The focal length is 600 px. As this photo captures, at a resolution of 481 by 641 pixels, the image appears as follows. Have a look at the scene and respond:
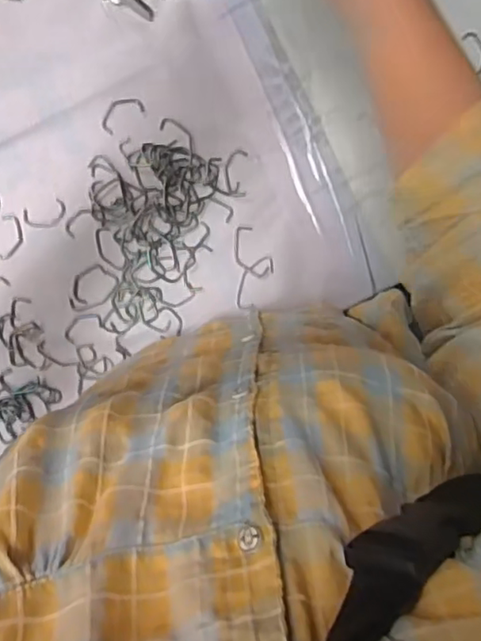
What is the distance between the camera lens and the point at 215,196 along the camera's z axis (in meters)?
0.476

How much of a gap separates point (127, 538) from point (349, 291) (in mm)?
315

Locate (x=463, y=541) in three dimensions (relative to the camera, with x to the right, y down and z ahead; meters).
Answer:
(0.083, 0.083, 0.225)

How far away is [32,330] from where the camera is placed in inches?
18.57

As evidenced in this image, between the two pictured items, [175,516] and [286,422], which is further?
[286,422]

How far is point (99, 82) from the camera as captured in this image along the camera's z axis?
1.504 feet

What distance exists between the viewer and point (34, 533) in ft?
0.779

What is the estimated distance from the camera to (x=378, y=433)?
27.2cm

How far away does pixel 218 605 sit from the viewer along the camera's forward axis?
8.14 inches

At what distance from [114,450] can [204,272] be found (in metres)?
0.232

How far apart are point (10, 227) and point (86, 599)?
1.081 feet

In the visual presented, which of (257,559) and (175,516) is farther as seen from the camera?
(175,516)

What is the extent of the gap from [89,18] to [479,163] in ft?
1.023

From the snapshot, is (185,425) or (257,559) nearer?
(257,559)

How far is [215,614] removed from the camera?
0.667 ft

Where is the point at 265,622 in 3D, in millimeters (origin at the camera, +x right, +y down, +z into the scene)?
(8, 101, 199)

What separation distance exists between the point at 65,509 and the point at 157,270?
0.261 metres

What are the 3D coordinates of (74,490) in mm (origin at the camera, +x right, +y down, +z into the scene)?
(-69, 71, 249)

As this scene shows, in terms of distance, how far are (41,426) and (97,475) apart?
45 mm

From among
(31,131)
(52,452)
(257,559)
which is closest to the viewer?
(257,559)

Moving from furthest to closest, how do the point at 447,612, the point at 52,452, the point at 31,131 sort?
the point at 31,131 → the point at 52,452 → the point at 447,612

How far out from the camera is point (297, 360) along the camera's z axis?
0.322 m

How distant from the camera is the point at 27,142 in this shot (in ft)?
1.501
